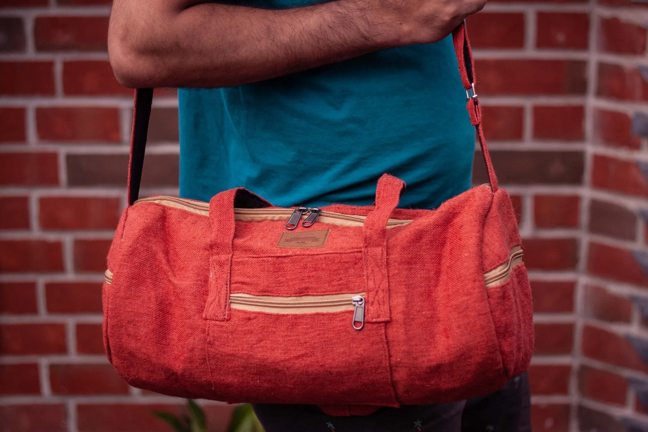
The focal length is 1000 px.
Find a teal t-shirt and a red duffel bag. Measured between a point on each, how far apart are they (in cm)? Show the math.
Teal t-shirt: pixel (333, 133), depth ≈ 113.5 cm
Red duffel bag: pixel (317, 293), depth ≈ 107.0 cm
Gap across the image ≈ 17.7 cm
Depth gap = 113.5 - 107.0 = 6.5 cm
Straight-line distance = √(gap across the image² + depth gap²) = √(17.7² + 6.5²) = 18.9 cm
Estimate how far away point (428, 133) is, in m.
1.149
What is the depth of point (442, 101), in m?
1.165
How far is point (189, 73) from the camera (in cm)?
109.3
